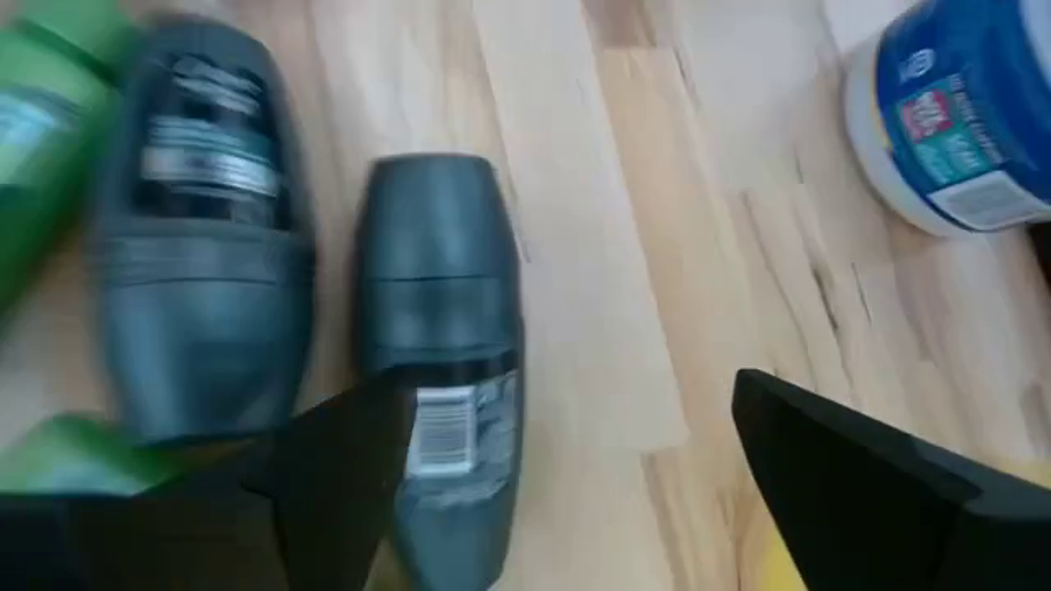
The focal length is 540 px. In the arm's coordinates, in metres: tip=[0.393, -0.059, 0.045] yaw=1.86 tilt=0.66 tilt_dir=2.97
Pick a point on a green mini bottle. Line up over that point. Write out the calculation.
Green mini bottle: pixel (68, 40)
Spot straight below the gripper: (525, 396)
Offset right in the picture: about -0.113 m
Offset up in the picture: about 0.082 m
Picture right, in the arm's axes = (cos(yaw), sin(yaw)) = (cos(1.86), sin(1.86)) = (-0.285, 0.958)
Picture up, in the arm's axes = (-sin(yaw), cos(yaw)) = (-0.958, -0.285)
Move = offset right * picture right + offset up * picture up = -0.113 * (-0.285, 0.958) + 0.082 * (-0.958, -0.285) = (-0.046, -0.132) m
New position = tip + move = (0.393, -0.059) + (-0.046, -0.132) = (0.347, -0.191) m
Distance to move = sqrt((-0.046)^2 + (-0.132)^2) = 0.140 m
Lined up before moving (within 0.02 m)? 0.140 >= 0.02, so no
